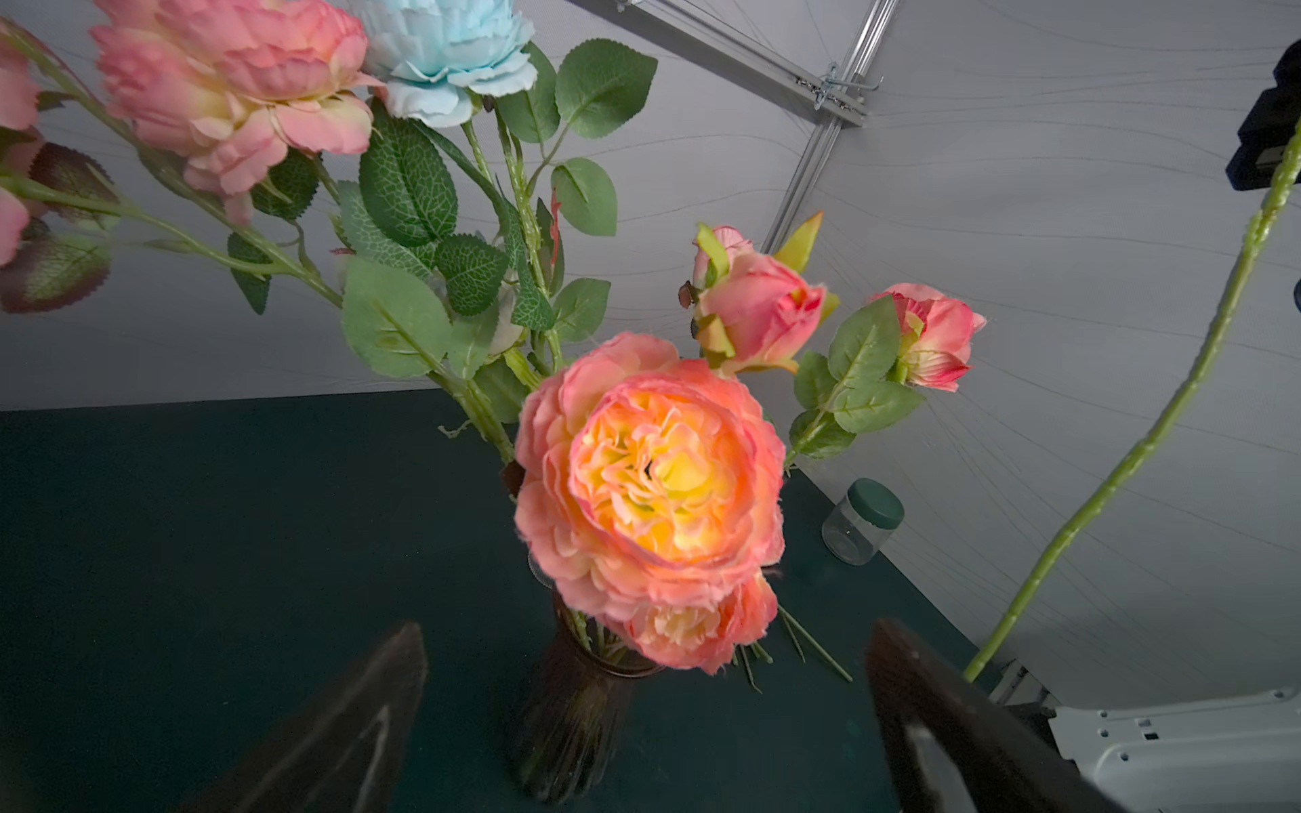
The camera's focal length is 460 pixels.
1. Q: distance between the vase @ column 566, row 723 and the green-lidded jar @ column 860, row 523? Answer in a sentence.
The green-lidded jar @ column 860, row 523 lies at a distance from the vase @ column 566, row 723 of about 0.529 m.
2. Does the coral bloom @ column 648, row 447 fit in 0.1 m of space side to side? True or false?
True
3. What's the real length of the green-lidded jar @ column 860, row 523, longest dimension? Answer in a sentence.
From one end to the other, the green-lidded jar @ column 860, row 523 is roughly 0.129 m.
